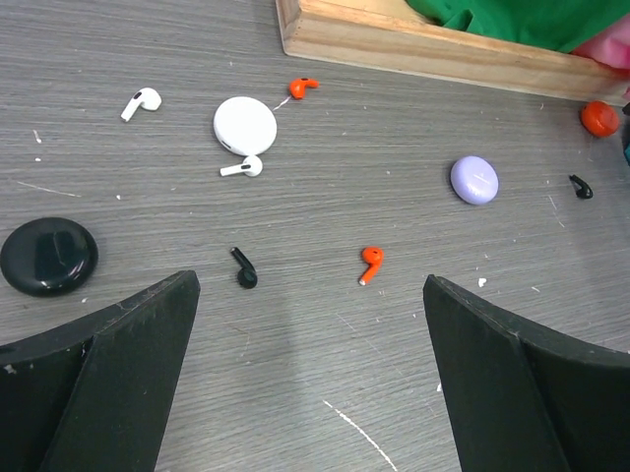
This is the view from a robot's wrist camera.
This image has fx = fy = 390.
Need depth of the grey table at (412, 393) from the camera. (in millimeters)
290 mm
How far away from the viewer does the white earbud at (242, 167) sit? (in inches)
11.6 in
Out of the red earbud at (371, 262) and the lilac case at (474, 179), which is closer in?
The red earbud
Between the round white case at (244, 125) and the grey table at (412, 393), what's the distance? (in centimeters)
24.2 cm
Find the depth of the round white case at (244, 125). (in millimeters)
297 mm
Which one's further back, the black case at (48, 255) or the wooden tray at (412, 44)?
The wooden tray
